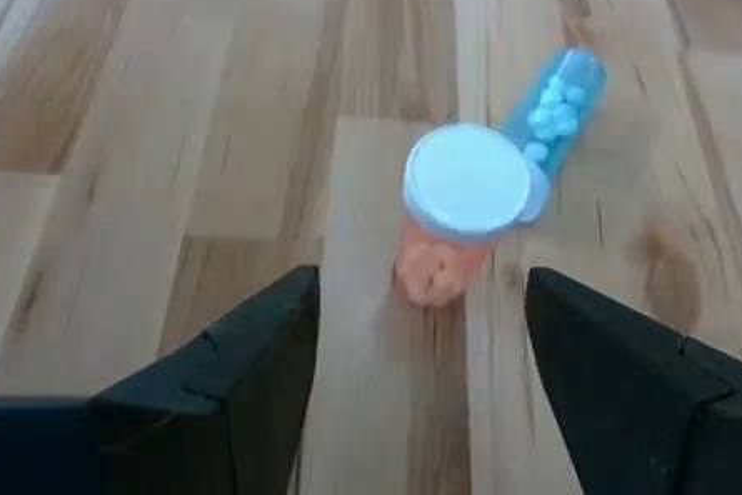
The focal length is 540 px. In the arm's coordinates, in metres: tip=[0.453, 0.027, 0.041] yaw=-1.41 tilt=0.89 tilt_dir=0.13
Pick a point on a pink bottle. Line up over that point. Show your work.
Pink bottle: pixel (474, 187)
Going straight down, the gripper lands at: (414, 361)
Error right in the picture ≈ 0.008 m
Error up in the picture ≈ 0.020 m
Picture right, in the arm's axes = (cos(yaw), sin(yaw)) = (cos(-1.41), sin(-1.41)) = (0.160, -0.987)
Picture up, in the arm's axes = (-sin(yaw), cos(yaw)) = (0.987, 0.160)
Move = error right · picture right + error up · picture up = 0.008 · (0.160, -0.987) + 0.020 · (0.987, 0.160) = (0.021, -0.005) m
Goal = tip + move = (0.453, 0.027) + (0.021, -0.005) = (0.474, 0.022) m
Distance to move = √(0.021² + (-0.005)²) = 0.022 m
Lined up to begin with (within 0.02 m)? 0.022 ≥ 0.02, so no
